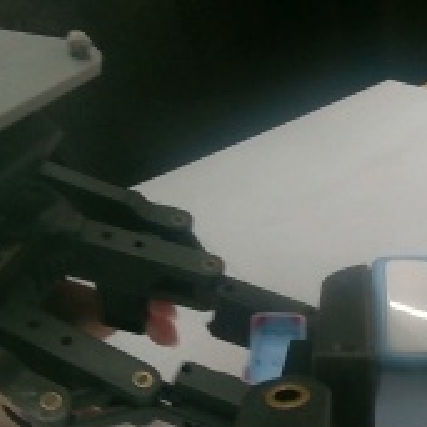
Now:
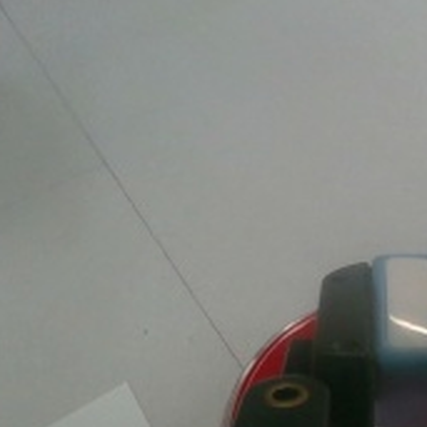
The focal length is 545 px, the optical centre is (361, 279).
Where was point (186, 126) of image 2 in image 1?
[318, 274]
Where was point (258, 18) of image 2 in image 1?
[353, 202]
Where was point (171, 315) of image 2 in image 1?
hidden
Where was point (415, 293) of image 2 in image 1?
moved
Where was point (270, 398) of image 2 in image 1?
on the gripper
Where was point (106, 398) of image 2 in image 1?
out of view
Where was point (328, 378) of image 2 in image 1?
on the gripper
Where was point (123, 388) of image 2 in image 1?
out of view
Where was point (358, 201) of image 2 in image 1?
out of view
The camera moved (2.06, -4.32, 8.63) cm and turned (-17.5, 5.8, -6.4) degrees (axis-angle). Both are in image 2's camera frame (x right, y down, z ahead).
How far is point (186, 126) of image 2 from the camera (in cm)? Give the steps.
In image 1: (318, 274)
Lens distortion: small
With the camera's turn undone = (318, 274) rotated by (17.5, -5.8, 6.4) degrees = (268, 92)
Shift in x = 268 - 186 = 82 px
Pixels from centre = 268 - 361 = -93 px
Depth = (focal length · move right - pixels from centre · move ahead) / shift = (545 · 2.06 - (-93) · 8.63) / 82 = (1122.7 - (-802.59)) / 82 = 1925.29 / 82 = 23.5 cm
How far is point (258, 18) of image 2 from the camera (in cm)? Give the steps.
In image 1: (353, 202)
Lens distortion: small
With the camera's turn undone = (353, 202) rotated by (17.5, -5.8, 6.4) degrees = (313, 14)
Shift in x = 313 - 258 = 55 px
Pixels from centre = 313 - 361 = -48 px
Depth = (focal length · move right - pixels from centre · move ahead) / shift = (545 · 2.06 - (-48) · 8.63) / 55 = (1122.7 - (-414.24)) / 55 = 1536.94 / 55 = 27.9 cm
